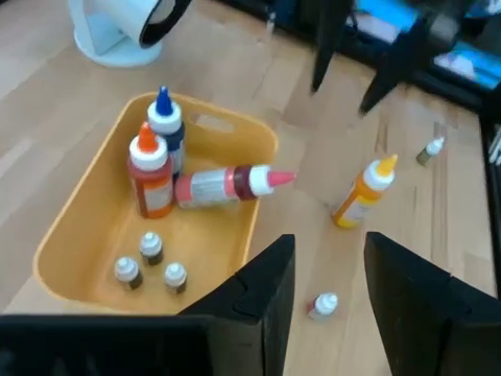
Input: Is the orange tray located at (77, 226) right of the gripper or left of it?
Output: Left, that's it.
Input: With respect to the TCP, which is closer, the blue-capped bottle located at (164, 121) or the white cylinder?
Output: It would be the blue-capped bottle.
Input: Where does the orange-capped bottle located at (149, 174) sit laterally compared with the fingertips? In cm, please.
Output: That's 13.3 cm left.
Input: how far are the fingertips from the yellow bottle located at (364, 193)? In cm, please.
Output: About 24.3 cm.
Input: How far ahead of the fingertips, in the direction they point, is the orange tray? In cm, please.
Output: Approximately 13.5 cm.
